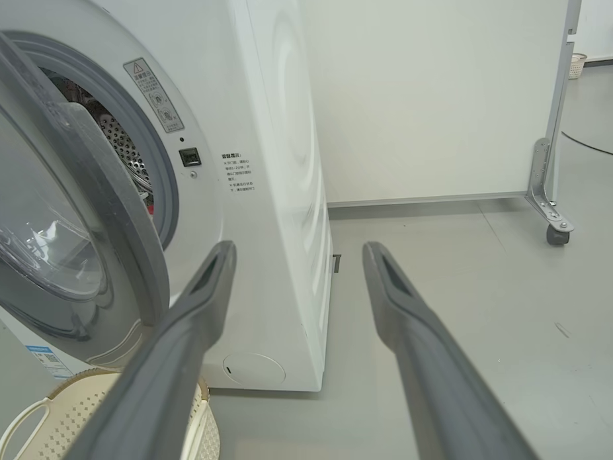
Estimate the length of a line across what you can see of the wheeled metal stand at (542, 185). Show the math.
Actual size ≈ 25.0 cm
Edge pixels: (534, 151), (557, 244)
Size in pixels = sqrt((557 - 534)^2 + (244 - 151)^2) = 96 px
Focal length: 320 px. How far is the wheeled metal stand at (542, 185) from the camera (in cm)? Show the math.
Depth = focal length * actual size / size in pixels = 320 * 25.0 / 96 = 83.3 cm
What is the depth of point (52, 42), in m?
0.318
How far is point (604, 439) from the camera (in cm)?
43.0
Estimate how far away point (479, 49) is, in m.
0.713
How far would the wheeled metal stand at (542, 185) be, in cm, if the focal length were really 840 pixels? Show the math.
Depth = focal length * actual size / size in pixels = 840 * 25.0 / 96 = 218.8 cm
